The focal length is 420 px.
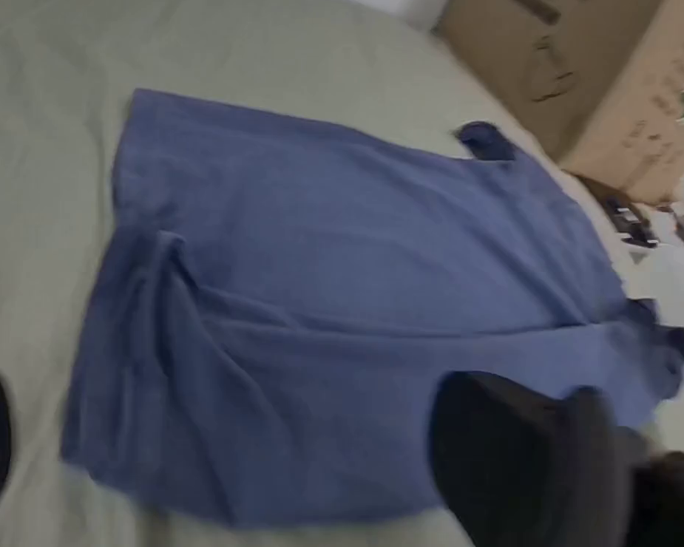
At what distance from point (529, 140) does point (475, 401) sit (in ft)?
2.52

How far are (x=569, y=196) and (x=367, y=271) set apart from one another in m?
0.47

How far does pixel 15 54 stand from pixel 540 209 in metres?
0.66

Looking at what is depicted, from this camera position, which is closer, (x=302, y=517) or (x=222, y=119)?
(x=302, y=517)

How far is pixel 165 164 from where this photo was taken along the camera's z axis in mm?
297

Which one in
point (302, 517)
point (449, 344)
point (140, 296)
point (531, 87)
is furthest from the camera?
point (531, 87)

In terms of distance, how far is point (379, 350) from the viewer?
11.25 inches

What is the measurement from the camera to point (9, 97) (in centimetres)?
26.1

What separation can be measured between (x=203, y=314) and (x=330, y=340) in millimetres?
83

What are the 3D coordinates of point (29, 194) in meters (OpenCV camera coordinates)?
(-0.211, -0.047, 0.226)

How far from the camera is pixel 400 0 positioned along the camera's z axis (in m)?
0.96

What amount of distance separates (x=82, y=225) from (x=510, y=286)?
375 millimetres

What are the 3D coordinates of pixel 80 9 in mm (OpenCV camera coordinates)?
(-331, -341, 394)

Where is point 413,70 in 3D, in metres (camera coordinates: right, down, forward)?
(0.144, -0.352, 0.696)

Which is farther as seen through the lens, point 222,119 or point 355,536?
point 222,119

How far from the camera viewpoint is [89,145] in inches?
10.81

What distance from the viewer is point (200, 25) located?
486 millimetres

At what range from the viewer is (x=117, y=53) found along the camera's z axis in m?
0.37

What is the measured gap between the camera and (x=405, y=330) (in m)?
0.31

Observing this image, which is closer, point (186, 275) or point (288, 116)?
point (186, 275)

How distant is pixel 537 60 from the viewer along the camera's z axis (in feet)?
2.41

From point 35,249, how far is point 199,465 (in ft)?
0.53

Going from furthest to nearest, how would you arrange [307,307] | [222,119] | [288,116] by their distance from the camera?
[288,116] → [222,119] → [307,307]
